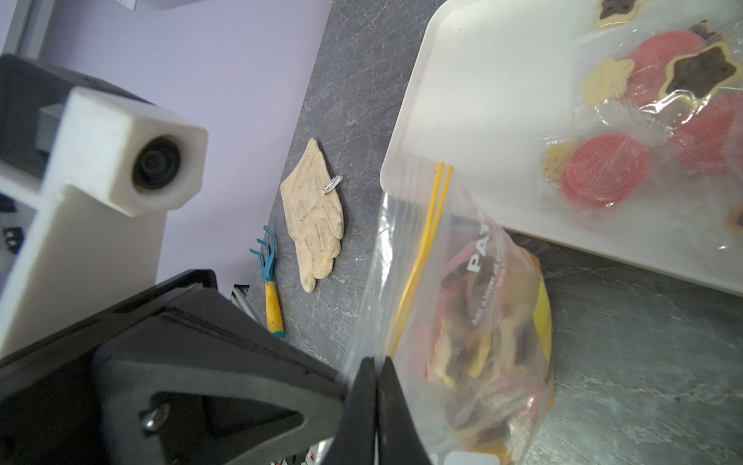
the white tray seen at x=488, y=95 from fingertips, gripper axes: right: 116 mm, up: 80 mm, forward: 232 mm
gripper advance needed to reach the yellow handle seen at x=272, y=299: 302 mm
the beige fabric glove seen at x=313, y=212 lateral side relative to the gripper: left
the yellow handle seen at x=272, y=299 lateral displacement from the gripper axis: left: 185 mm
